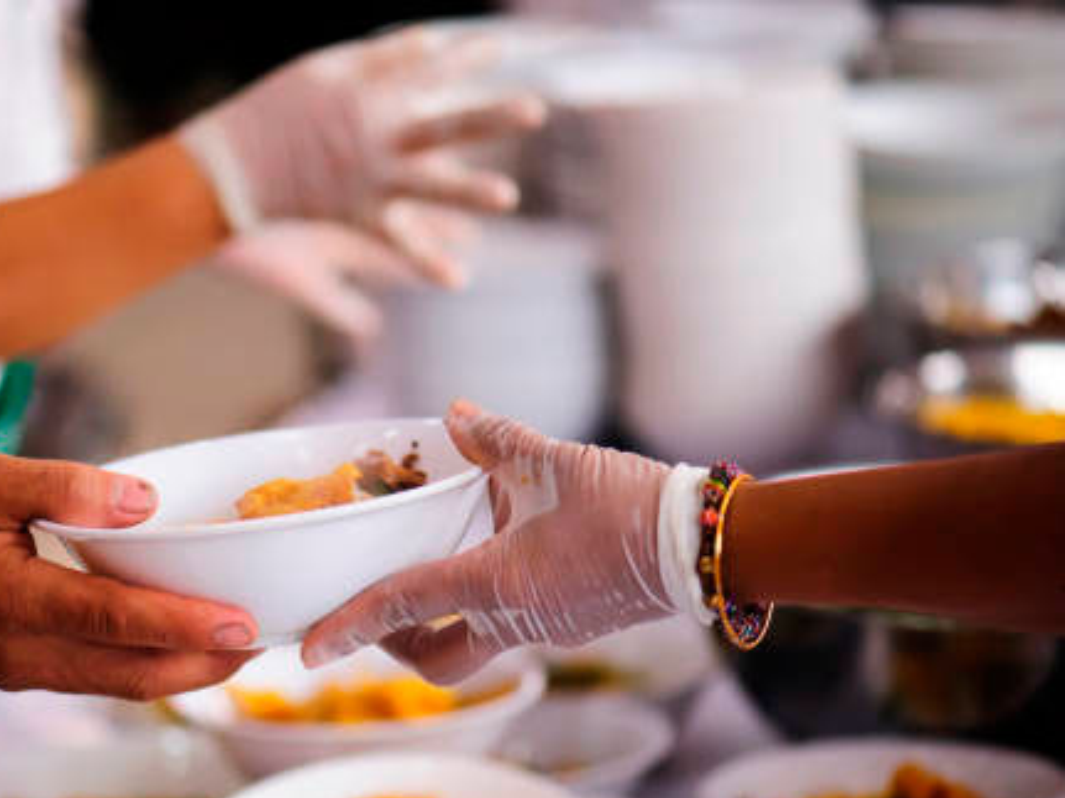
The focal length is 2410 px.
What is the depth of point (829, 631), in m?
1.137
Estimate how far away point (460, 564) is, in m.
0.867
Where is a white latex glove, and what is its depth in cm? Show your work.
Position in the image: (537, 557)
Edges: (305, 655), (705, 473)
Span in the image = sqrt((705 - 305)^2 + (655 - 473)^2) = 439 px
Physical span: about 15.8 cm
Distance = focal length * physical span / span in the image = 2410 * 15.8 / 439 = 86.7 cm
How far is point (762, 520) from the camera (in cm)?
84.1
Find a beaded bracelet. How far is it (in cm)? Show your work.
Position in the image: (712, 562)
Edges: (710, 468), (740, 648)
Span in the image = sqrt((740 - 710)^2 + (648 - 468)^2) = 182 px
Physical span: about 6.5 cm
Distance = focal length * physical span / span in the image = 2410 * 6.5 / 182 = 86.1 cm
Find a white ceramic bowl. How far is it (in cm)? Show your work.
Position in the image: (280, 544)
Edges: (38, 549), (483, 495)
Span in the image = sqrt((483 - 38)^2 + (549 - 495)^2) = 448 px
Physical span: about 15.8 cm
Distance = focal length * physical span / span in the image = 2410 * 15.8 / 448 = 85.0 cm
